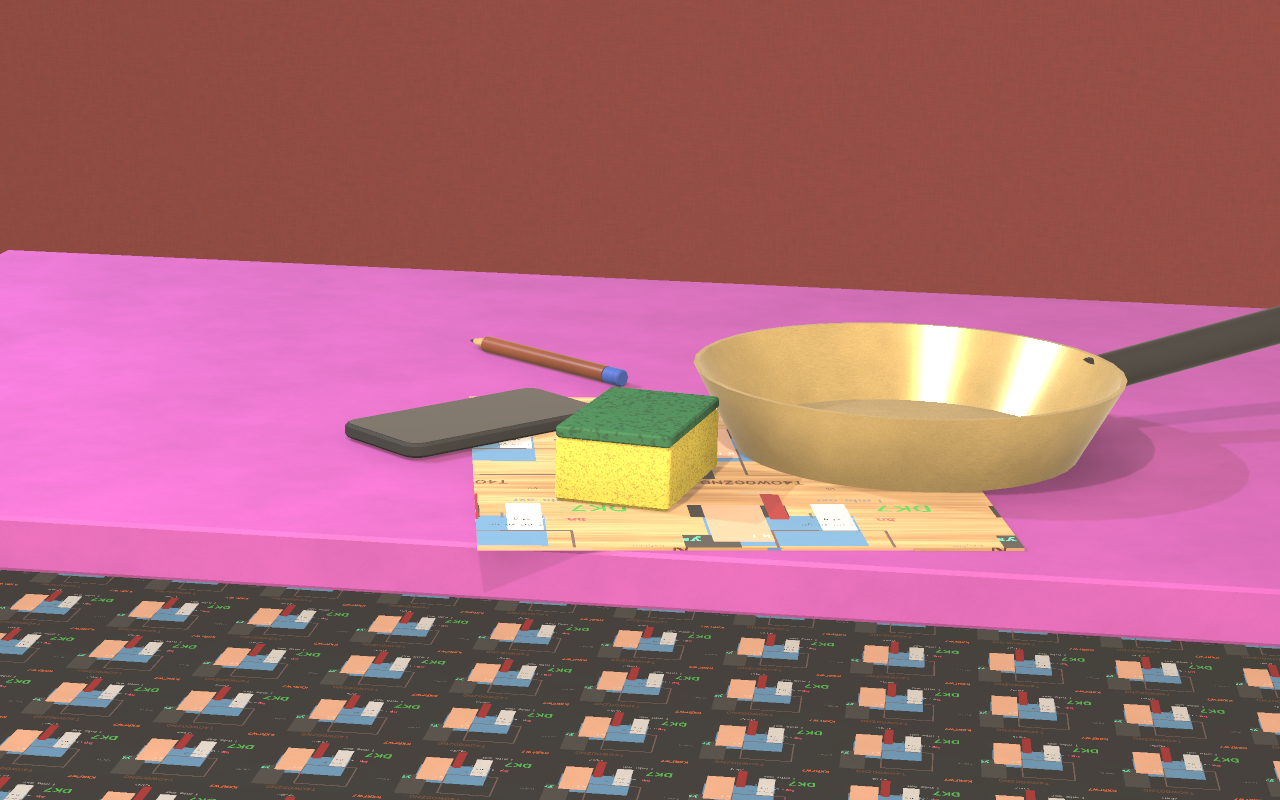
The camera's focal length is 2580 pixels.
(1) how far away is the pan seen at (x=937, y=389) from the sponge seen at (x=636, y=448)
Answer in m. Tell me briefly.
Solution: My estimate is 0.30 metres.
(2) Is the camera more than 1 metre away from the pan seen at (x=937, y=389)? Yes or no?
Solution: yes
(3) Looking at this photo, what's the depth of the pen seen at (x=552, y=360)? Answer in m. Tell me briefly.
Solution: Approximately 1.61 metres.
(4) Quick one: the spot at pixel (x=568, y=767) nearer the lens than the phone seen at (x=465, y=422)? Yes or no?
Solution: no
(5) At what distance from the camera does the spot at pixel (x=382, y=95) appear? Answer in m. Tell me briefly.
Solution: Somewhere near 4.47 metres.
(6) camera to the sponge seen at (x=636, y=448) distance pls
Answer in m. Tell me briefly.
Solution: Depth: 1.30 metres.
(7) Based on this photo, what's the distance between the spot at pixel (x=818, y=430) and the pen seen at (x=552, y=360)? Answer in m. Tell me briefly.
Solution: Roughly 0.31 metres.
